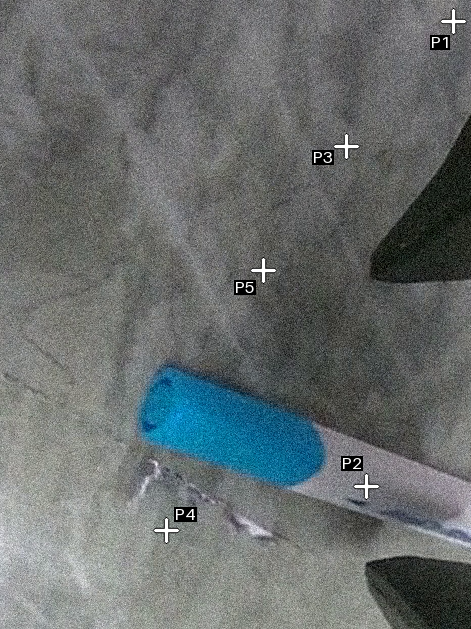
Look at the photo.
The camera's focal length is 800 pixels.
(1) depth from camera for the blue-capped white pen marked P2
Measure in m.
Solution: roughly 0.144 metres
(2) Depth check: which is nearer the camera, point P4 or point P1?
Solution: point P4
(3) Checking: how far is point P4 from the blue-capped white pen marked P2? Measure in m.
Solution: roughly 0.038 metres
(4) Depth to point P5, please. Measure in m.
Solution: roughly 0.141 metres
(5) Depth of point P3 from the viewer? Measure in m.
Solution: roughly 0.148 metres
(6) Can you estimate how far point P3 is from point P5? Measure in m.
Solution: roughly 0.029 metres
